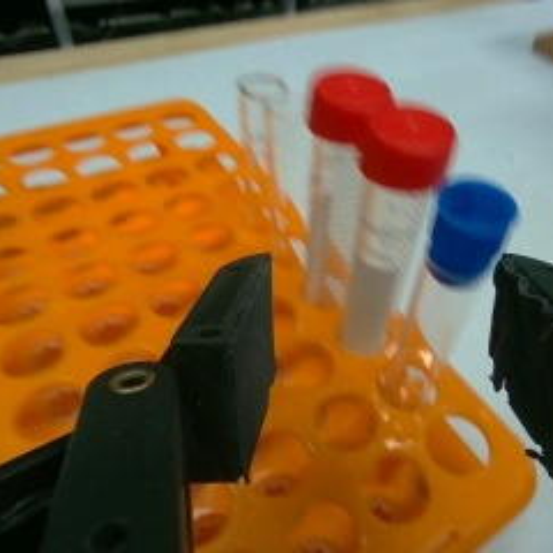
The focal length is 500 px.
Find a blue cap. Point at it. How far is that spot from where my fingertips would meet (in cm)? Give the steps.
Where the fingertips would meet: at (381, 310), depth ≈ 11.4 cm
Blue cap: at (475, 206), depth ≈ 10.3 cm
Ahead = object depth - fingertip depth = 10.3 - 11.4 = -1.1 cm
Right of the fingertips ≈ 1.9 cm
Down from the fingertips ≈ -2.2 cm
Straight-line distance = √(ahead² + right² + down²) = √((-1.1)² + 1.9² + (-2.2)²) = 3.1 cm
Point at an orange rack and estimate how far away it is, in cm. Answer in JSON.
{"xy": [95, 210], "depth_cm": 19.8}
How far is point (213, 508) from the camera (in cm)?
12.5
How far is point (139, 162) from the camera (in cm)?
22.2
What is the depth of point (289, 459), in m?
0.136
